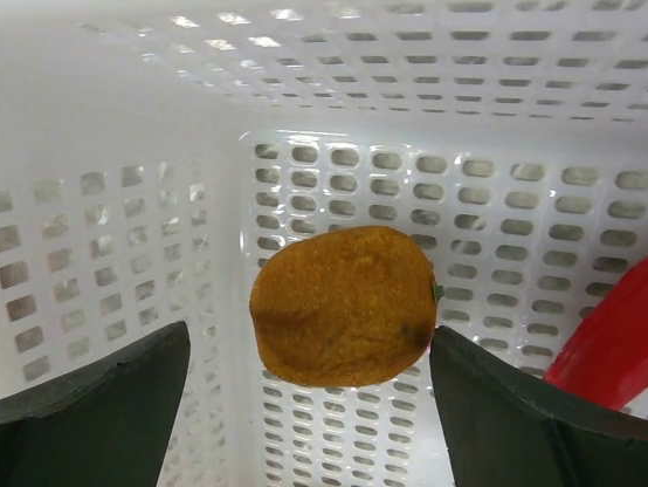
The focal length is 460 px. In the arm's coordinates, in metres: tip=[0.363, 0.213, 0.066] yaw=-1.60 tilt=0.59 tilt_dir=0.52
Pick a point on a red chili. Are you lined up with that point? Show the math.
Red chili: pixel (629, 344)
Spot straight below the gripper: (305, 335)
Gap right in the image ≈ 0.096 m
Gap up in the image ≈ 0.004 m
Image right, in the arm's axes = (cos(yaw), sin(yaw)) = (cos(-1.60), sin(-1.60)) = (-0.029, -1.000)
Image up, in the arm's axes = (-sin(yaw), cos(yaw)) = (1.000, -0.029)
Move = gap right × image right + gap up × image up = 0.096 × (-0.029, -1.000) + 0.004 × (1.000, -0.029) = (0.001, -0.096) m
New position = tip + move = (0.363, 0.213) + (0.001, -0.096) = (0.364, 0.117) m
Distance to move = √(0.001² + (-0.096)²) = 0.096 m
Lined up (within 0.02 m)? 0.096 ≥ 0.02, so no
